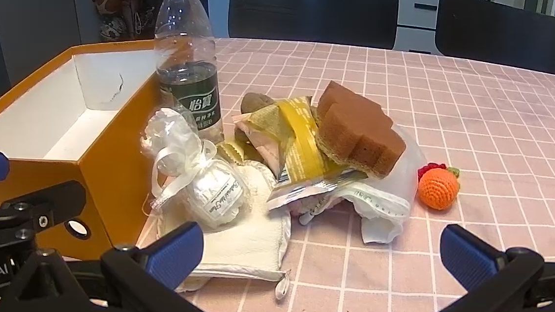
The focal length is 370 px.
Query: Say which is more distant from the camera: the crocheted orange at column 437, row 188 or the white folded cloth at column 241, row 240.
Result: The crocheted orange.
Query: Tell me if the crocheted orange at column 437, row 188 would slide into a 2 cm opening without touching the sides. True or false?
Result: False.
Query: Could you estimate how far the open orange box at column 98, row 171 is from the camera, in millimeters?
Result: Around 250 mm.
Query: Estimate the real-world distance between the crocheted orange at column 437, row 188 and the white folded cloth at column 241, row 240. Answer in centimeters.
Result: Around 19.1 cm.
